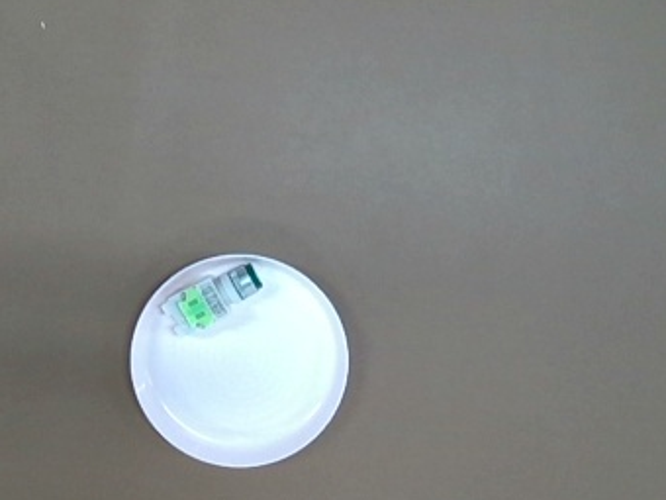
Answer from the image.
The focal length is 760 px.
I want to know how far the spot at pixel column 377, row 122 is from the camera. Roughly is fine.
645mm
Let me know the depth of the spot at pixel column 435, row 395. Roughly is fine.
669mm
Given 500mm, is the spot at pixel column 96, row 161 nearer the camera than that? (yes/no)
no
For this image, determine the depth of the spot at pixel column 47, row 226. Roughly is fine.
629mm
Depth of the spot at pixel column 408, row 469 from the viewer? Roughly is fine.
673mm
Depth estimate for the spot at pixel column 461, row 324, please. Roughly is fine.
666mm
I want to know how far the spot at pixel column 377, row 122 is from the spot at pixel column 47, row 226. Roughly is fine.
291mm
